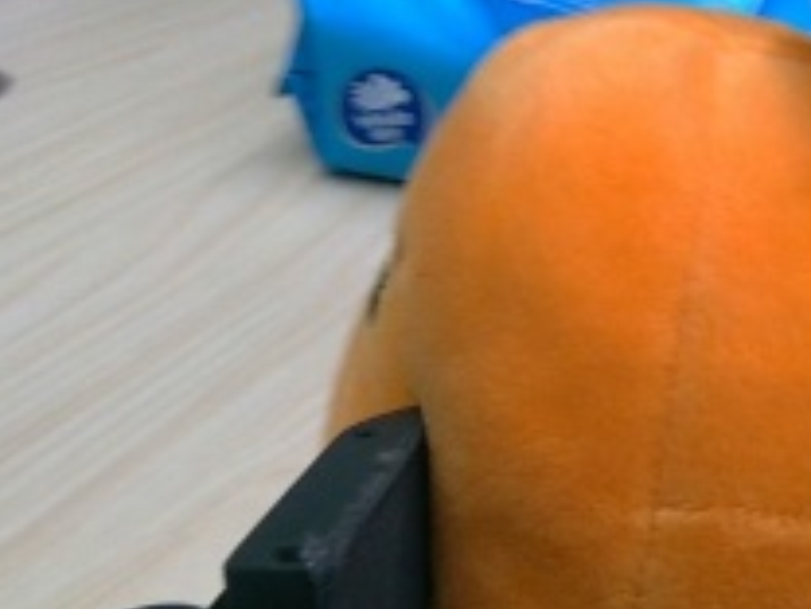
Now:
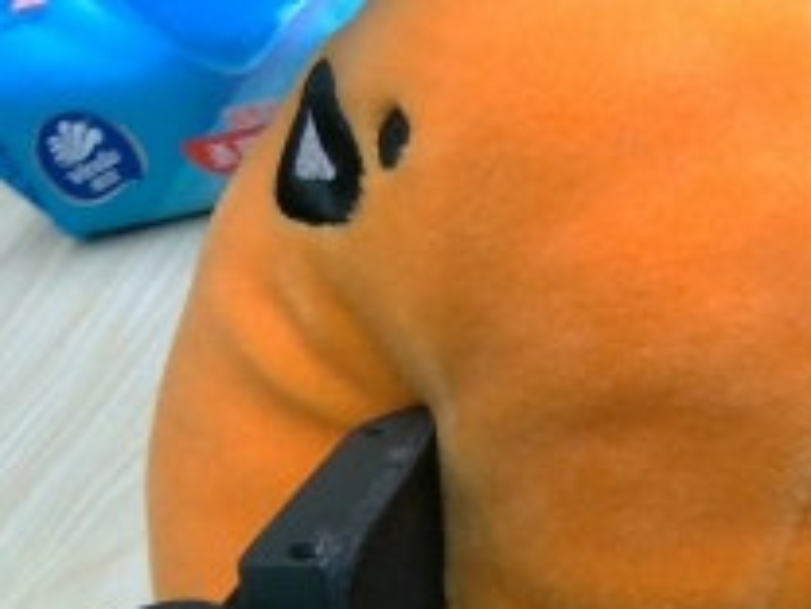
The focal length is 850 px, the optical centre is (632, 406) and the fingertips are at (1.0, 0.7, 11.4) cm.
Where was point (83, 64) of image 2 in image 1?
[422, 36]
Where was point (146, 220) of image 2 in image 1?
[399, 178]
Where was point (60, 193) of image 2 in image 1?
[340, 128]
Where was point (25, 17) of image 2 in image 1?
out of view
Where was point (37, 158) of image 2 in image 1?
[338, 93]
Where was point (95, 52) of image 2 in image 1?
[437, 31]
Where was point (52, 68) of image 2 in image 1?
[394, 29]
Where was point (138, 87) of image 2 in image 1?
[457, 72]
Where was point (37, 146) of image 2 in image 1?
[343, 84]
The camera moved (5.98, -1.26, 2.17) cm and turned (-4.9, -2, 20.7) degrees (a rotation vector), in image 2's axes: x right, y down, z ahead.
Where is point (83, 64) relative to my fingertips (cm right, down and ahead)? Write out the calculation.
Match in image 1: (422, 36)
Lens distortion: small
With the camera's turn undone = (422, 36) rotated by (4.9, 2, -20.7) degrees = (312, 50)
Shift in x = 312 − 83 = 229 px
Pixels from centre = 312 − 632 = -320 px
Depth = (focal length × move right − pixels from centre × move ahead) ÷ shift = (850 × 5.98 − (-320) × 2.17) ÷ 229 = (5083 − (-694.4)) ÷ 229 = 5777.4 ÷ 229 = 25.2 cm
Right of the camera ≈ -16.5 cm
Down from the camera ≈ -10.3 cm
From the fingertips = (right, down, depth) − fingertips = (-16.5, -10.3, 25.2) − (1.0, 0.7, 11.4) = (-17.5, -11.0, 13.8) cm
Between the fingers? no
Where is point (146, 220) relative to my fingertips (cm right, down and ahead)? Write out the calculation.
Match in image 1: (399, 178)
Lens distortion: small
With the camera's turn undone = (399, 178) rotated by (4.9, 2, -20.7) degrees = (346, 197)
Shift in x = 346 − 146 = 200 px
Pixels from centre = 346 − 632 = -286 px
Depth = (focal length × move right − pixels from centre × move ahead) ÷ shift = (850 × 5.98 − (-286) × 2.17) ÷ 200 = (5083 − (-620.62)) ÷ 200 = 5703.62 ÷ 200 = 28.5 cm
Right of the camera ≈ -16.5 cm
Down from the camera ≈ -6.3 cm
From the fingertips = (right, down, depth) − fingertips = (-16.5, -6.3, 28.5) − (1.0, 0.7, 11.4) = (-17.5, -7.0, 17.1) cm
Between the fingers? no
